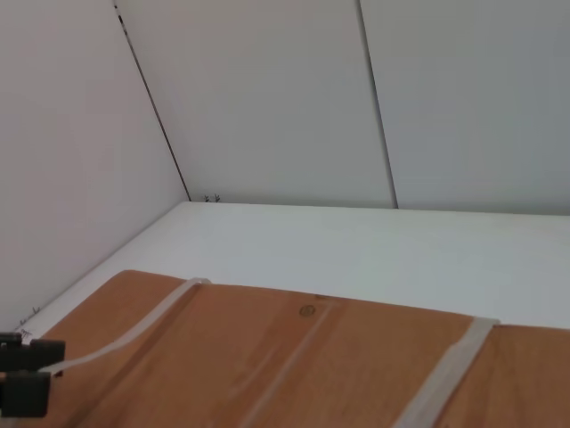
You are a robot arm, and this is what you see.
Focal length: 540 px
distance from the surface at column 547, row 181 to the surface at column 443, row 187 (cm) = 11.9
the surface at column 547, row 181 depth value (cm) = 61.1
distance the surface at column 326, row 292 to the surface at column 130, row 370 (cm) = 21.8
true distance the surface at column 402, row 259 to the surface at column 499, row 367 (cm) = 21.2
